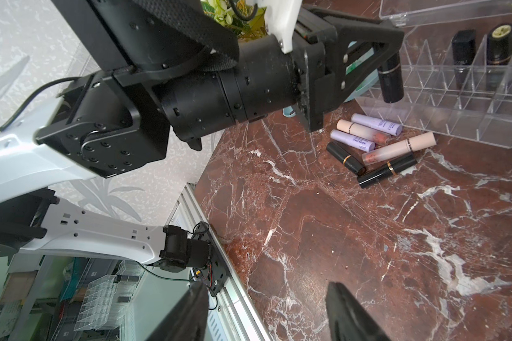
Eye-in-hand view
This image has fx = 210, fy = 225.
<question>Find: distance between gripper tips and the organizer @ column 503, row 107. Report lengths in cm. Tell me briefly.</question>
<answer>Distance is 34.3 centimeters.</answer>
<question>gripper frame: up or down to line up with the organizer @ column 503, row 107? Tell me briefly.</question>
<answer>Shift up.</answer>
